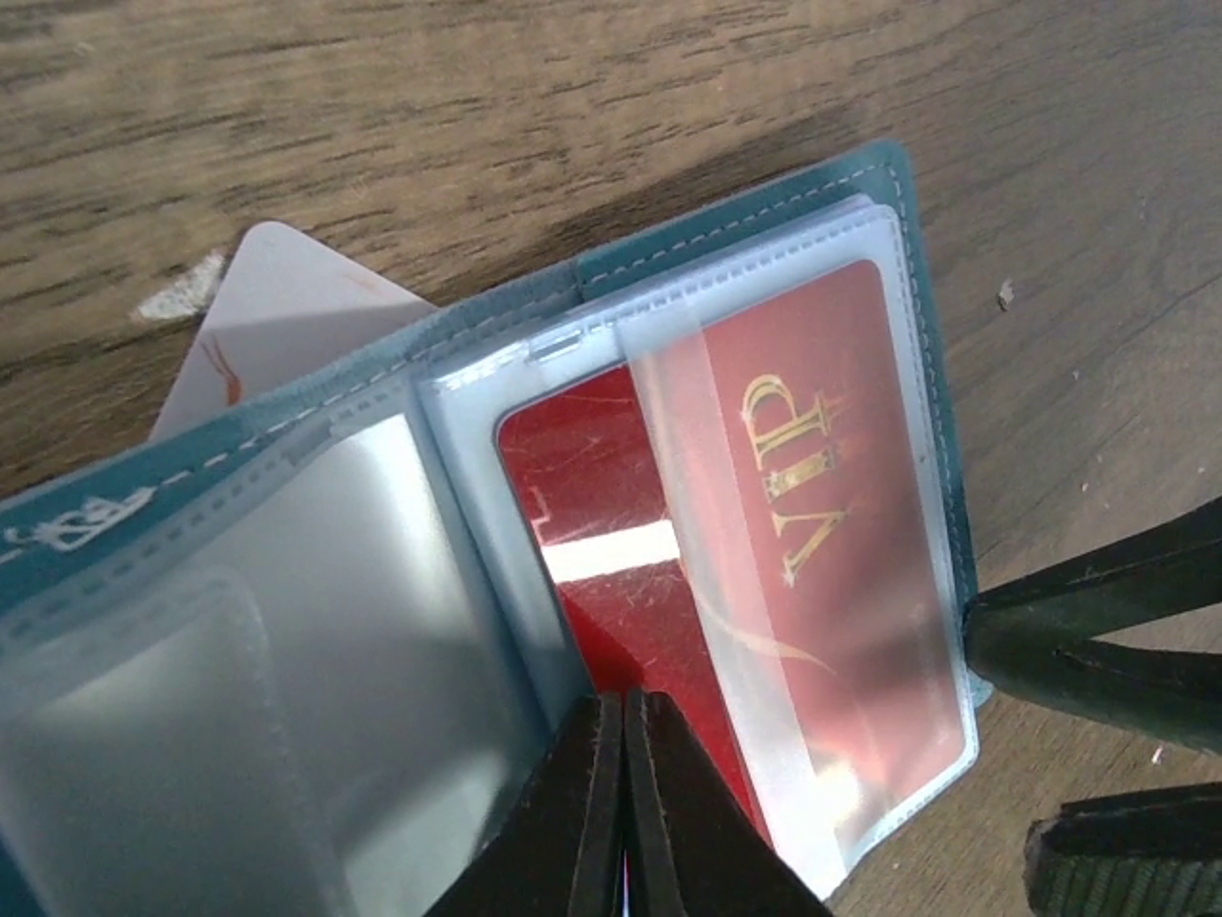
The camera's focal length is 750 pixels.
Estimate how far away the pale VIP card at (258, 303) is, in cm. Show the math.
Actual size ~ 1.3 cm
Edge pixels: (235, 255), (295, 378)
Size in the image = sqrt((295 - 235)**2 + (378 - 255)**2) = 137 px
Depth = focal length * actual size / size in the image = 750 * 1.3 / 137 = 7.1 cm
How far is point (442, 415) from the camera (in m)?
0.076
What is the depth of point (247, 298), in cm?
7.3
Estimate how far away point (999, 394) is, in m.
0.151
